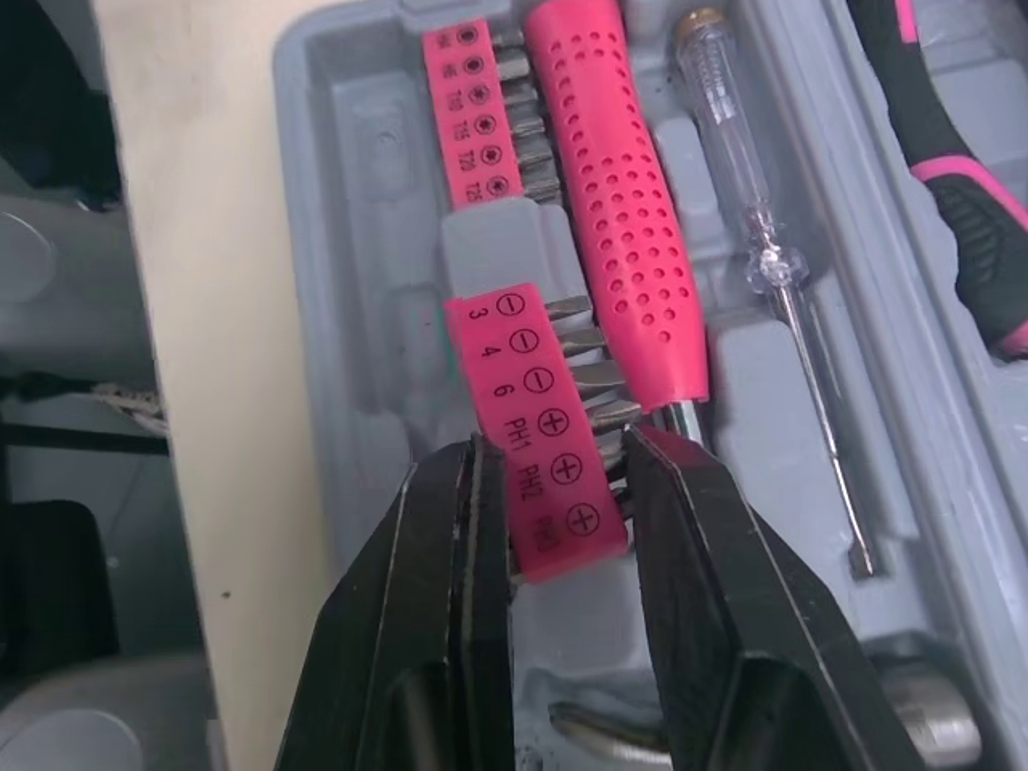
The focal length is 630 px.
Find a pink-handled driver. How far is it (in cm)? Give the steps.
Position in the image: (620, 195)
Edge pixels: (572, 214), (667, 189)
Size in pixels = sqrt((667 - 572)**2 + (214 - 189)**2) = 98 px
Physical size ~ 2.0 cm
Depth = focal length * physical size / size in pixels = 630 * 2.0 / 98 = 12.9 cm
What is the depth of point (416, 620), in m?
0.061
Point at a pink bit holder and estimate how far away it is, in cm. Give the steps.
Position in the image: (530, 434)
Edge pixels: (495, 290), (578, 565)
Size in pixels = sqrt((578 - 495)**2 + (565 - 290)**2) = 287 px
Physical size ~ 4.9 cm
Depth = focal length * physical size / size in pixels = 630 * 4.9 / 287 = 10.8 cm
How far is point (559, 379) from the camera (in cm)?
10.5
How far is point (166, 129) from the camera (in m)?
0.165
